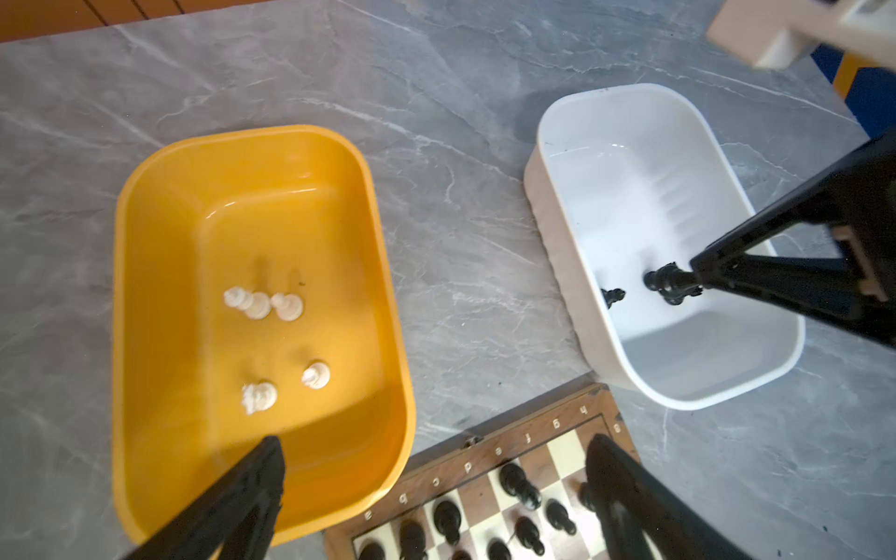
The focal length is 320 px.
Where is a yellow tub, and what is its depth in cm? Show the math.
Pixel: (145, 290)
Endpoints: (113, 336), (402, 334)
Size in pixels = √((402 - 113)² + (336 - 334)²) = 289 px
Real size ≈ 16.9 cm
Depth = focal length × real size / size in pixels = 320 × 16.9 / 289 = 18.7 cm
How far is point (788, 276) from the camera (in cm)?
14.4
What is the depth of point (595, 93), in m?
0.275
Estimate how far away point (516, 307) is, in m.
0.286
